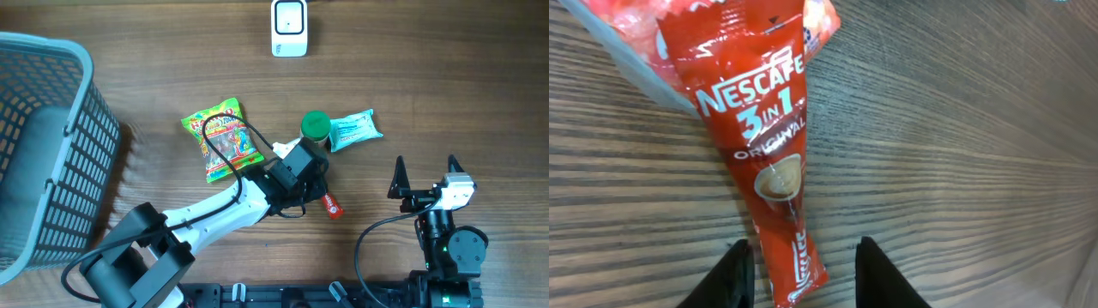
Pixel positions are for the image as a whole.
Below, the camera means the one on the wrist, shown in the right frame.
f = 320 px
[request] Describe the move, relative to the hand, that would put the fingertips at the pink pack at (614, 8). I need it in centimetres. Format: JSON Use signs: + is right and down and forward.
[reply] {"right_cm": -3.9, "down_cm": -6.9, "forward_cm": 0.0}
